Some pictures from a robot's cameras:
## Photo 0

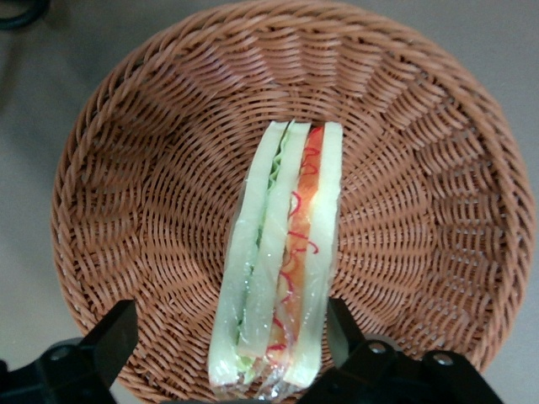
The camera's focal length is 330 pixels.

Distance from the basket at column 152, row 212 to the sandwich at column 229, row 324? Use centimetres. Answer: The segment joining the sandwich at column 229, row 324 and the basket at column 152, row 212 has a length of 12.7 centimeters.
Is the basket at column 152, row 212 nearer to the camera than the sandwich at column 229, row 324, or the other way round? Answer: Of the basket at column 152, row 212 and the sandwich at column 229, row 324, the one nearer the lens is the sandwich.
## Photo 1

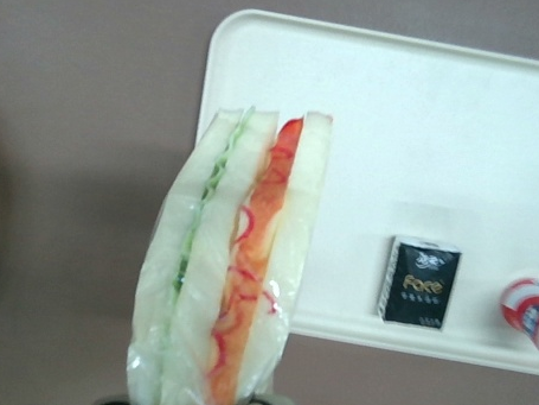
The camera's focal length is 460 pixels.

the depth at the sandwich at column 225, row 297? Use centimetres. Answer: The depth of the sandwich at column 225, row 297 is 11.8 centimeters.
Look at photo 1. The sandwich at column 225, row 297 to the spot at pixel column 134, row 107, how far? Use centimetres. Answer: The actual distance between the sandwich at column 225, row 297 and the spot at pixel column 134, row 107 is close to 31.6 centimeters.
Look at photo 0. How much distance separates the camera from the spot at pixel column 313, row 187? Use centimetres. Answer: The spot at pixel column 313, row 187 sits 17.7 centimeters from the camera.
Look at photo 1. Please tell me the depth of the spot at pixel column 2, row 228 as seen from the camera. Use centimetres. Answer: The distance from the camera to the spot at pixel column 2, row 228 is 41.5 centimeters.
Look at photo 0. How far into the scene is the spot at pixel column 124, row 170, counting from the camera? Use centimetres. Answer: From where the picture was taken, the spot at pixel column 124, row 170 is about 22.1 centimeters away.
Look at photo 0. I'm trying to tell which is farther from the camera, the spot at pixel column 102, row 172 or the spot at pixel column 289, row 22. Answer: Between the spot at pixel column 289, row 22 and the spot at pixel column 102, row 172, the one that lies farther from the camera is the spot at pixel column 102, row 172.
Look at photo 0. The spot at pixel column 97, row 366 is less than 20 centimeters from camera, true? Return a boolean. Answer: True
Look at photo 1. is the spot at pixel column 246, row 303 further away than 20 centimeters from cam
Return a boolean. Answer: False
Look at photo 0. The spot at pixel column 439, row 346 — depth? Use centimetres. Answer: The estimated depth of the spot at pixel column 439, row 346 from the camera is 22.4 centimeters.
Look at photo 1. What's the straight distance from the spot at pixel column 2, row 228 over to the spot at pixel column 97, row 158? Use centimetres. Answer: The Euclidean distance from the spot at pixel column 2, row 228 to the spot at pixel column 97, row 158 measures 11.5 centimeters.
